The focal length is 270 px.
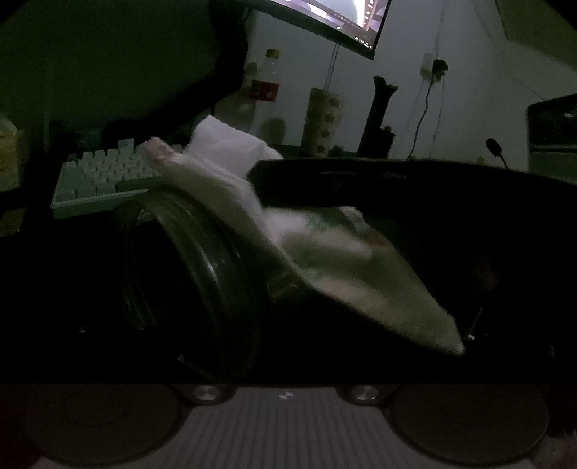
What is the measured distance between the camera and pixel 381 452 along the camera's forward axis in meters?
0.04

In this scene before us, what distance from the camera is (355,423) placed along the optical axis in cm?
5.1

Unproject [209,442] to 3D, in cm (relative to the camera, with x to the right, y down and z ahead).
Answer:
(-1.7, 4.2, 4.4)

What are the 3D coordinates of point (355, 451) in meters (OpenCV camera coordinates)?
(0.014, 0.043, 0.042)

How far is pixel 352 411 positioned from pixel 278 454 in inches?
0.89

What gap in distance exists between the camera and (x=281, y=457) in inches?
1.63

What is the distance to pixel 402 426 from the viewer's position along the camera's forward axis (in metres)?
0.05

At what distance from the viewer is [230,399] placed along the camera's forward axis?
0.06 meters

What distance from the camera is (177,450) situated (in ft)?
0.13

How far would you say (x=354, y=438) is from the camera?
0.05 meters

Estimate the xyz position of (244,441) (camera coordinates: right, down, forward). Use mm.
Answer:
(-10, 42, 45)

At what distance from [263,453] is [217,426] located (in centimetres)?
1.4

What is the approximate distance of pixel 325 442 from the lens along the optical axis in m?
0.05

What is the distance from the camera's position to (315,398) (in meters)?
0.06
